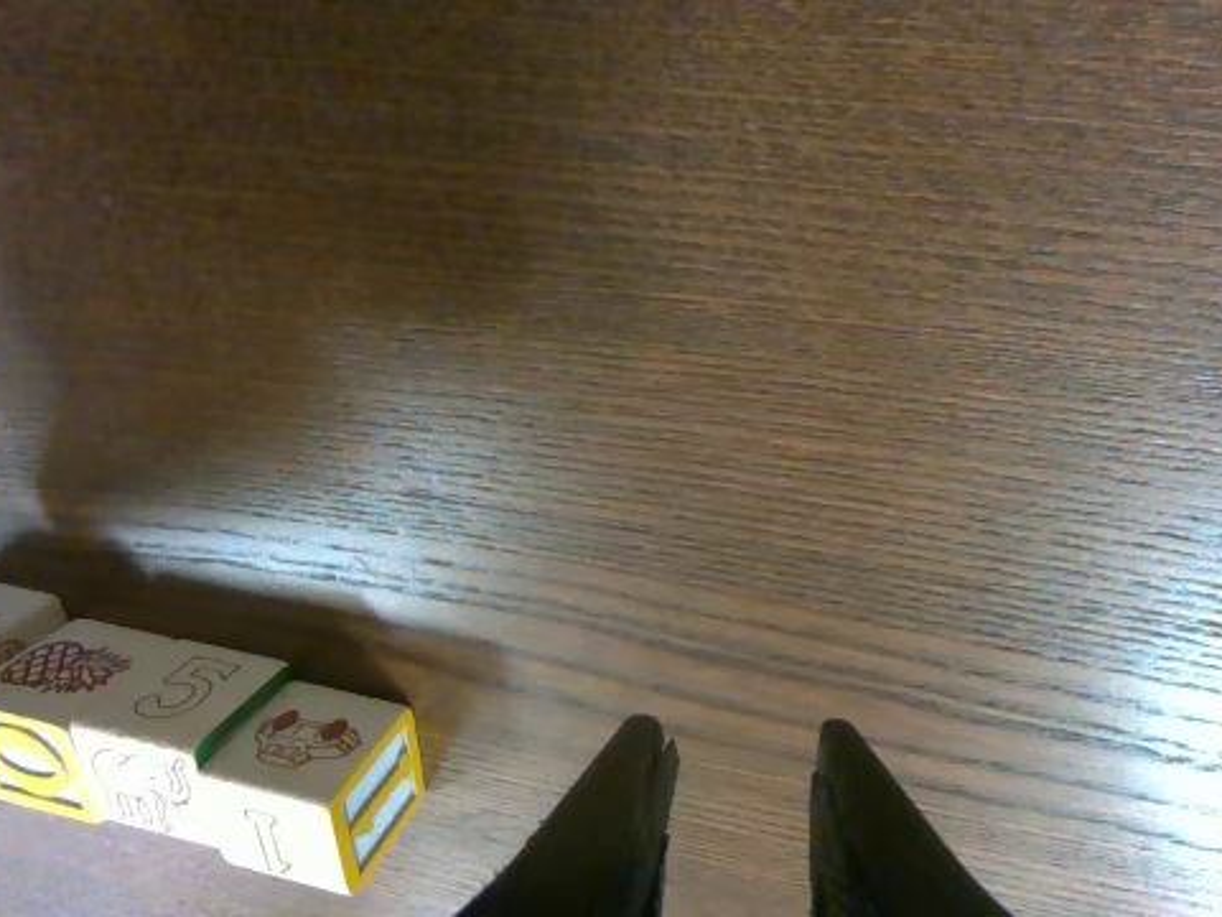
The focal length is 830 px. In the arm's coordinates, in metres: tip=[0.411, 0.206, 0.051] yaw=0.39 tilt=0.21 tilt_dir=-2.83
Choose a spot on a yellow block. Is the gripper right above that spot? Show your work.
Yellow block: pixel (31, 773)
Going straight down, the gripper lands at: (803, 524)
Offset right in the picture ≈ -0.165 m
Offset up in the picture ≈ -0.066 m
Picture right, in the arm's axes = (cos(yaw), sin(yaw)) = (cos(0.39), sin(0.39)) = (0.925, 0.380)
Picture up, in the arm's axes = (-sin(yaw), cos(yaw)) = (-0.380, 0.925)
Move = offset right * picture right + offset up * picture up = -0.165 * (0.925, 0.380) + (-0.066) * (-0.380, 0.925) = (-0.128, -0.124) m
Target = tip + move = (0.411, 0.206) + (-0.128, -0.124) = (0.283, 0.082) m
Distance to move = sqrt((-0.128)^2 + (-0.124)^2) = 0.178 m
Lined up (within 0.02 m)? 0.178 >= 0.02, so no
